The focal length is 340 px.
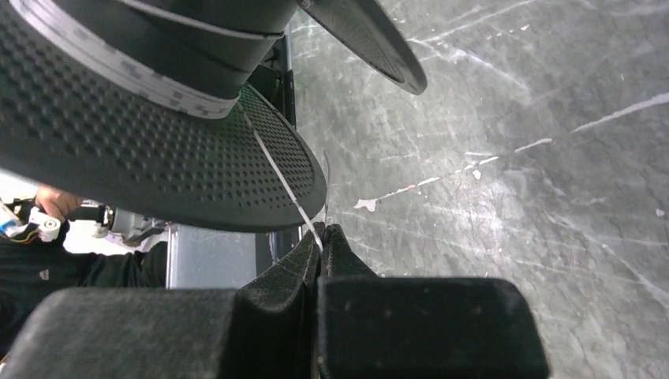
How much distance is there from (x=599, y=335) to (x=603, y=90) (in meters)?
0.168

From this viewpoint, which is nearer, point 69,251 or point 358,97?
point 358,97

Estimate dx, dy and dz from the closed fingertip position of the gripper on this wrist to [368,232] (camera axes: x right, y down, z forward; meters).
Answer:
(0.037, 0.031, 0.235)

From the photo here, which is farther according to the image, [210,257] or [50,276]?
[50,276]

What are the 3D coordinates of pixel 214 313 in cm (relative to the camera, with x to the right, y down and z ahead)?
(-1.2, 1.2, 3.2)

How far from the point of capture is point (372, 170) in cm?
39.2

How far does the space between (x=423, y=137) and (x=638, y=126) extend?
168 mm

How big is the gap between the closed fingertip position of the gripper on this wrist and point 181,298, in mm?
117

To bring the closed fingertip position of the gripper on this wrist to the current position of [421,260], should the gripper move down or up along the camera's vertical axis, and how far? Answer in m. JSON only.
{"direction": "down", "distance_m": 0.052}

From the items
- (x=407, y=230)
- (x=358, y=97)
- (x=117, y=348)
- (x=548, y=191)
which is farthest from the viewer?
(x=358, y=97)

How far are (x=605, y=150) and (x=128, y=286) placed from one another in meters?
1.220

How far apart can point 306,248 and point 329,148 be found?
0.356 metres

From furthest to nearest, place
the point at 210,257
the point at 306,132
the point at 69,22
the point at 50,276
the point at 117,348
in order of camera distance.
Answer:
the point at 50,276, the point at 210,257, the point at 306,132, the point at 69,22, the point at 117,348

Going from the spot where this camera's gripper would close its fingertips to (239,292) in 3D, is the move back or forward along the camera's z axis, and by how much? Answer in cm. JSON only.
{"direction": "back", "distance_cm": 11.4}

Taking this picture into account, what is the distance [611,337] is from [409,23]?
1.113ft

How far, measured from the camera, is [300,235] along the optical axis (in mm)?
475

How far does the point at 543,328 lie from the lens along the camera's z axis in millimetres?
247

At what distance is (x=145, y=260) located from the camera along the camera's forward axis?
107.0 cm

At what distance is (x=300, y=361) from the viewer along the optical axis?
0.061 meters

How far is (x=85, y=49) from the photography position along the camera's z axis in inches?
4.13

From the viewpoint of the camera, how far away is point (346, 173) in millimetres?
425

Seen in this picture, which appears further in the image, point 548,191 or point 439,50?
point 439,50

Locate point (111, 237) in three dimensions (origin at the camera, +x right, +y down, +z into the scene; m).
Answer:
(-0.748, 0.161, 1.109)

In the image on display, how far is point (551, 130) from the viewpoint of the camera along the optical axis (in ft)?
0.855

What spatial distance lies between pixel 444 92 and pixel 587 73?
119 millimetres

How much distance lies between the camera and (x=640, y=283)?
212 mm

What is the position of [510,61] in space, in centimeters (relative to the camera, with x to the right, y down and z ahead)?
(14.6, -10.8, 29.3)
